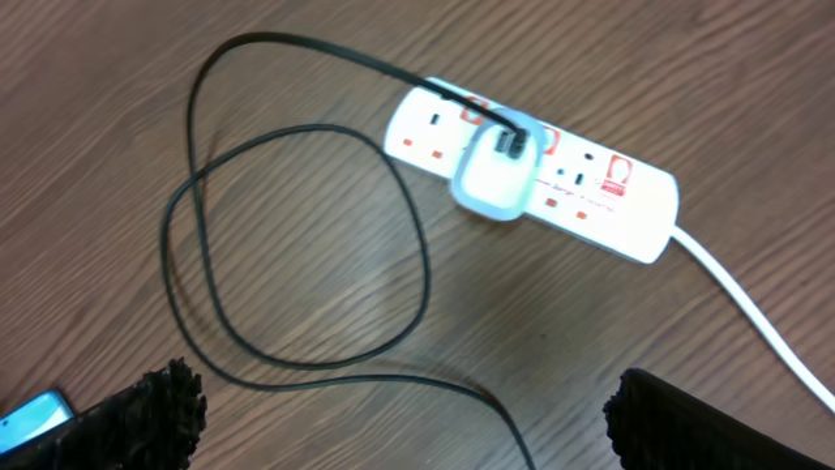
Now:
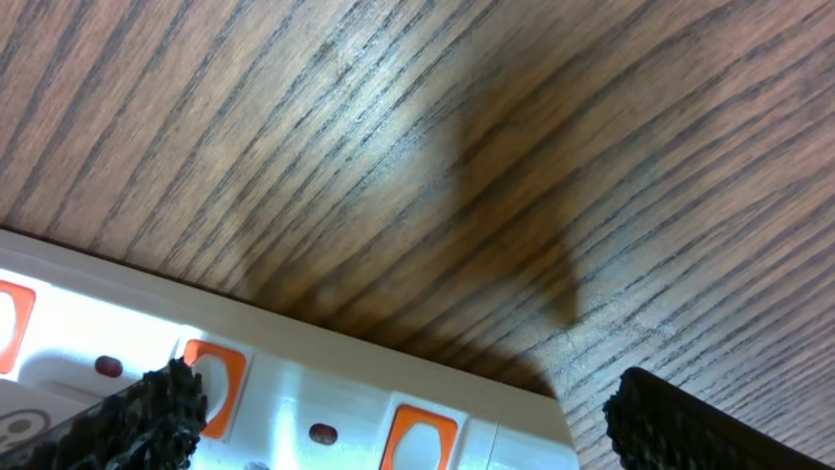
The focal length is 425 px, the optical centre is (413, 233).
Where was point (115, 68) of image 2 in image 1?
[518, 46]
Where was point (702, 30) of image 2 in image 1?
[703, 57]
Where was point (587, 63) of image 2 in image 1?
[670, 62]
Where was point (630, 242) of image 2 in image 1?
[684, 120]
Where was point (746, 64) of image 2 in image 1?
[716, 68]
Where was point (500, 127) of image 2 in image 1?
[643, 78]
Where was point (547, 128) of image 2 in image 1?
[657, 80]
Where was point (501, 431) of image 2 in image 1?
[649, 167]
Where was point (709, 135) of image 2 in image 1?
[707, 87]
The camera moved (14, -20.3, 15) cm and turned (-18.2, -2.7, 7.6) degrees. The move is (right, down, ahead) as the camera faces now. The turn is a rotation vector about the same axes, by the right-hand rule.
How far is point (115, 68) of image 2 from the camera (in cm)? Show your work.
In image 1: (518, 46)
Lens distortion: small
Without the rotation = (518, 46) rotated by (18.2, 2.7, -7.6) degrees = (525, -172)
Parallax in x = 525 - 115 = 410 px
Pixels from centre = 525 - 413 = 112 px
Depth = (focal length * move right - pixels from centre * move ahead) / parallax = (425 * 14 - 112 * 15) / 410 = (5950 - 1680) / 410 = 4270 / 410 = 10.4 cm
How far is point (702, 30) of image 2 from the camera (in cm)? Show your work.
In image 1: (703, 57)
Lens distortion: small
Without the rotation = (703, 57) rotated by (18.2, 2.7, -7.6) degrees = (766, -199)
Parallax in y = -199 - 30 = -229 px
Pixels from centre = -199 - 233 = -432 px
Depth = (focal length * move down - pixels from centre * move ahead) / parallax = (425 * (-20.3) - (-432) * 15) / (-229) = (-8627.5 - (-6480)) / (-229) = -2147.5 / (-229) = 9.4 cm
